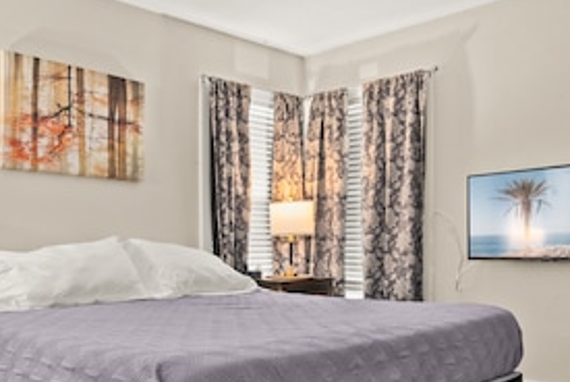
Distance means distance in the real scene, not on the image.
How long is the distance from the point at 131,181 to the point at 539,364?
3004 millimetres

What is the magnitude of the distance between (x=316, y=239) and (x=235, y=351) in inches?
142

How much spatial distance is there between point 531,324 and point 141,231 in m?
2.72

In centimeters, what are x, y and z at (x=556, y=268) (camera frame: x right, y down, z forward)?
(173, 53, 422)

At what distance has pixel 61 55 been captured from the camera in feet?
12.4

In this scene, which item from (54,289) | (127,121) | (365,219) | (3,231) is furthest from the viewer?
(365,219)

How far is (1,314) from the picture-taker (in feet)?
8.32

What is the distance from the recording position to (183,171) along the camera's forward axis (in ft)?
14.8

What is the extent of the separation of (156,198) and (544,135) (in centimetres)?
263

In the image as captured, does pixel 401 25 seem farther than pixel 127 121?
Yes

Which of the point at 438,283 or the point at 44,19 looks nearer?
the point at 44,19

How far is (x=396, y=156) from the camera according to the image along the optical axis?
487cm

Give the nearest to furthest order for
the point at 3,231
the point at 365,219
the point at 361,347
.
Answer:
1. the point at 361,347
2. the point at 3,231
3. the point at 365,219

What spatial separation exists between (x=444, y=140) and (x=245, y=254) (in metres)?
1.70

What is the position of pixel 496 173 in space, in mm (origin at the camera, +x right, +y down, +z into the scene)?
(1413, -96, 4477)

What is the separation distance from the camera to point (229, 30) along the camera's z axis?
16.3ft

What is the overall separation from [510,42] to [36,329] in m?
3.71

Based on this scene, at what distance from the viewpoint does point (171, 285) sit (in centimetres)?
343

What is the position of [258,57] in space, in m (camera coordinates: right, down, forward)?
(-0.27, -1.11, 5.26)

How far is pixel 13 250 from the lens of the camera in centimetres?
343

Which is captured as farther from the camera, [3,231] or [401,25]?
[401,25]

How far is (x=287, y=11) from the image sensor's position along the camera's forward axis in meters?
4.68

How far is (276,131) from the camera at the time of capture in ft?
17.4
